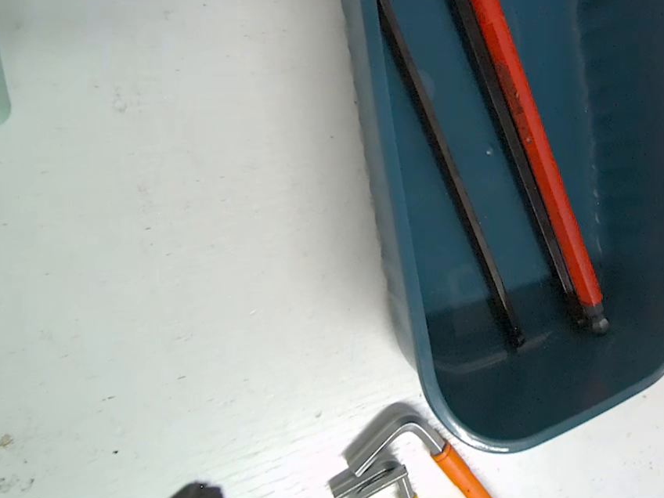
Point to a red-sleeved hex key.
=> (x=529, y=149)
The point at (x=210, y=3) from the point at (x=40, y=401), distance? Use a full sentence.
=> Measured in 3D, the distance from the point at (x=210, y=3) to the point at (x=40, y=401) is 0.162 m.
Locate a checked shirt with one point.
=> I can't see the checked shirt here.
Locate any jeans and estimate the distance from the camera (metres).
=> The camera can't see the jeans from here.
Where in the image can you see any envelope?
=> I can't spot any envelope.
